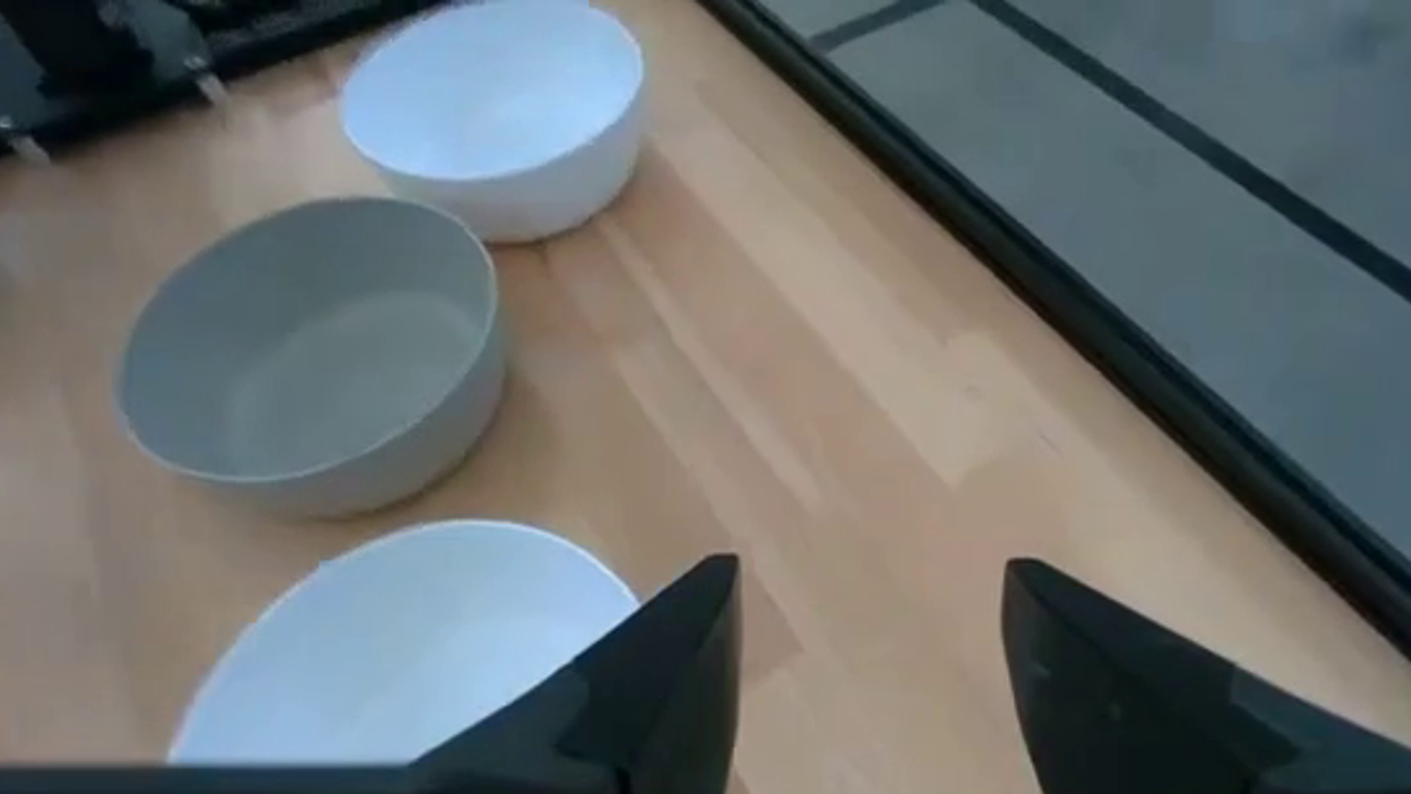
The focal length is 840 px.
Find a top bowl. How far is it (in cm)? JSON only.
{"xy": [494, 99], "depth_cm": 49.4}
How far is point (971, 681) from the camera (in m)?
0.323
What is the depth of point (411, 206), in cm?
39.3
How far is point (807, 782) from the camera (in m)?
0.305
